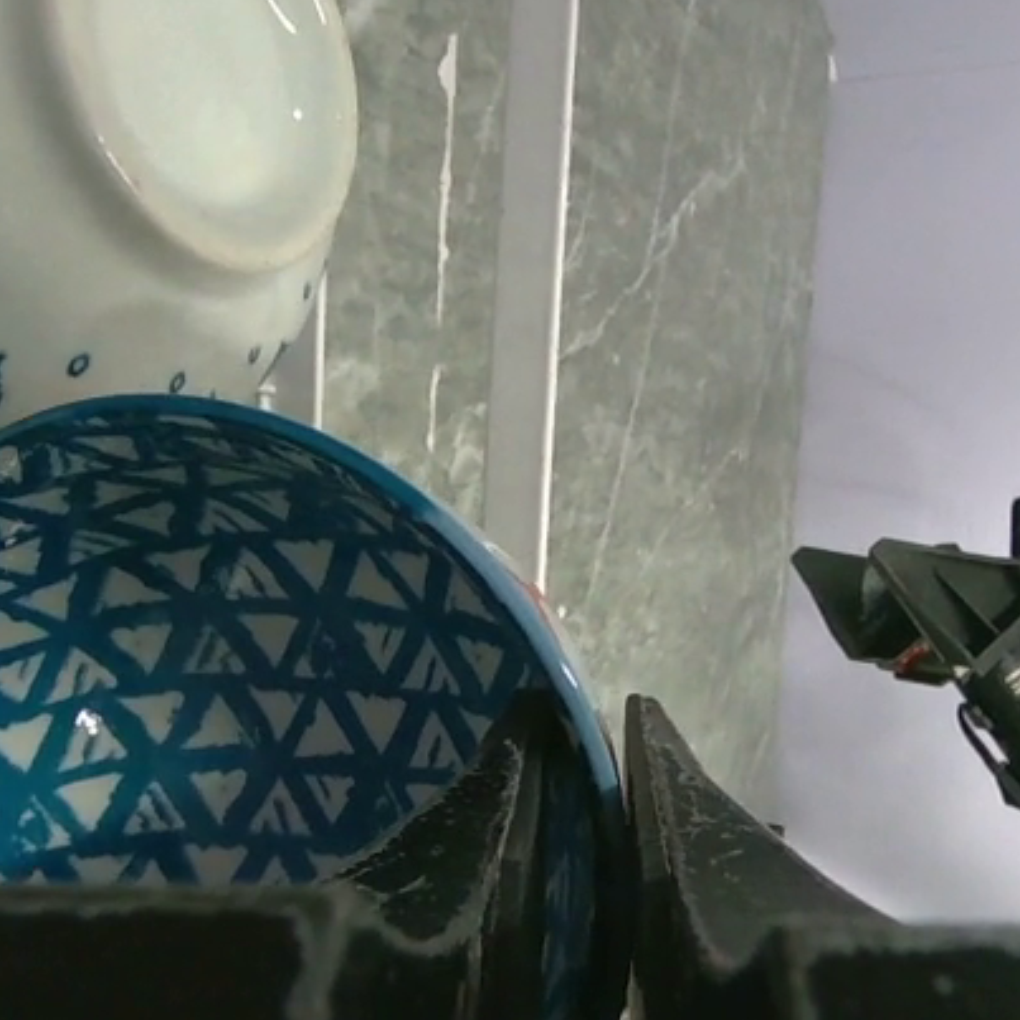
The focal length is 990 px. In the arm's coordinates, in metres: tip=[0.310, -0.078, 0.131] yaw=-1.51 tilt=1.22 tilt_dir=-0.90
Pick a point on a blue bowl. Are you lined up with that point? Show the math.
Blue bowl: at (170, 639)
Going straight down, the gripper lands at: (440, 682)
Offset right in the image ≈ -0.012 m
Offset up in the image ≈ 0.005 m
Image right, in the arm's axes = (cos(yaw), sin(yaw)) = (cos(-1.51), sin(-1.51)) = (0.061, -0.998)
Image up, in the arm's axes = (-sin(yaw), cos(yaw)) = (0.998, 0.061)
Move = offset right × image right + offset up × image up = -0.012 × (0.061, -0.998) + 0.005 × (0.998, 0.061) = (0.004, 0.012) m
New position = tip + move = (0.310, -0.078) + (0.004, 0.012) = (0.314, -0.066) m
Distance to move = √(0.004² + 0.012²) = 0.013 m
Lined up (within 0.02 m)? 0.013 < 0.02, so yes
